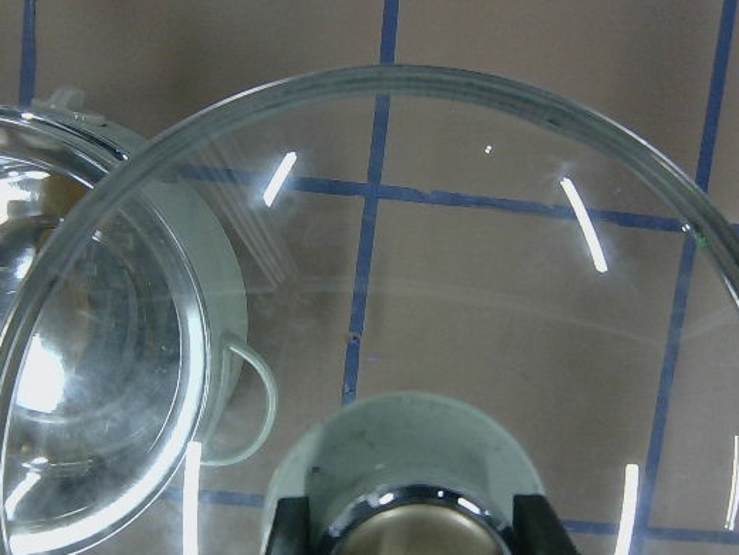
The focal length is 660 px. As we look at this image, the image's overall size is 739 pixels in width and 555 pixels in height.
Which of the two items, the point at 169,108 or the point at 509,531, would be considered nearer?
the point at 509,531

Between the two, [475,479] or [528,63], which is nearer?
[475,479]

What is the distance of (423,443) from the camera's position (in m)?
0.150

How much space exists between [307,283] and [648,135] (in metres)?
0.265

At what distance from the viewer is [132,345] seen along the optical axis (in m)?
0.334

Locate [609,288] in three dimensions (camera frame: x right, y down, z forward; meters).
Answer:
(0.175, 0.008, 0.480)

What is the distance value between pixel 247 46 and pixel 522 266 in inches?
9.71

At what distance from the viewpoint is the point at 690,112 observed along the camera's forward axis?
46.8 centimetres

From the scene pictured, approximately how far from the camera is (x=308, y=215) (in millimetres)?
462

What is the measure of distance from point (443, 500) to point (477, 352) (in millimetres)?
358

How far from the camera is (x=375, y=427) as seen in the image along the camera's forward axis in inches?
6.01

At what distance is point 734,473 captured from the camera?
504 mm

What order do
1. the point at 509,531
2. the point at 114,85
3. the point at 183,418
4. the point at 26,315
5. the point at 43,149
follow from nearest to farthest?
the point at 509,531 < the point at 26,315 < the point at 43,149 < the point at 183,418 < the point at 114,85

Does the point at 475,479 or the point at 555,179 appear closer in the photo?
the point at 475,479

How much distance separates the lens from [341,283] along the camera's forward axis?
471 mm

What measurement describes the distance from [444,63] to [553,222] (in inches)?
5.34

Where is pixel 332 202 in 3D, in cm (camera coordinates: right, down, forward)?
(-2.6, -5.3, 46.4)

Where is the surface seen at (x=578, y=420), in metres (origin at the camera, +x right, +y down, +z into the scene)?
(0.157, 0.108, 0.493)

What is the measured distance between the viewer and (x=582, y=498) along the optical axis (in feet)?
1.643

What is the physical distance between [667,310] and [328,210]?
0.852 ft

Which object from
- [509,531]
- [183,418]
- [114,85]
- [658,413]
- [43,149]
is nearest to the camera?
[509,531]

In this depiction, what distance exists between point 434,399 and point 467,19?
0.365 meters

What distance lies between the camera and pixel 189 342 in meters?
0.354
